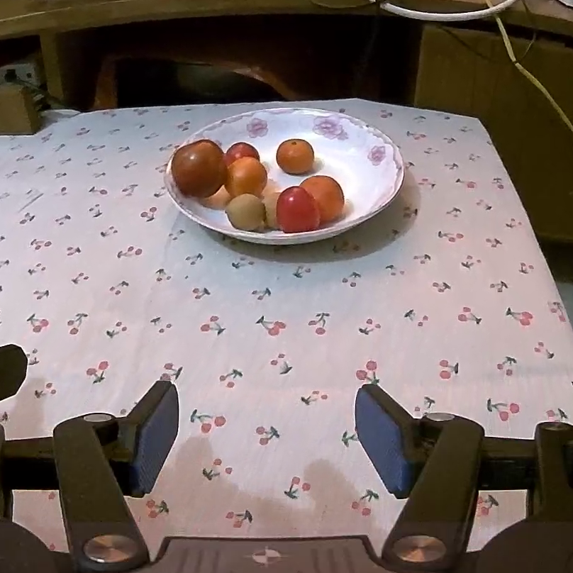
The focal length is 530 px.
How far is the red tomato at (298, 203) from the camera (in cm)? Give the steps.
True size ≈ 3.0 cm
Edges: (298, 186), (298, 232)
Size in the image = 232 - 186 = 46 px
Distance = focal length * true size / size in the image = 530 * 3.0 / 46 = 34.6 cm
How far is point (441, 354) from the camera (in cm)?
28.8
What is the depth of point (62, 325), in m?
0.323
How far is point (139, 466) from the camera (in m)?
0.088
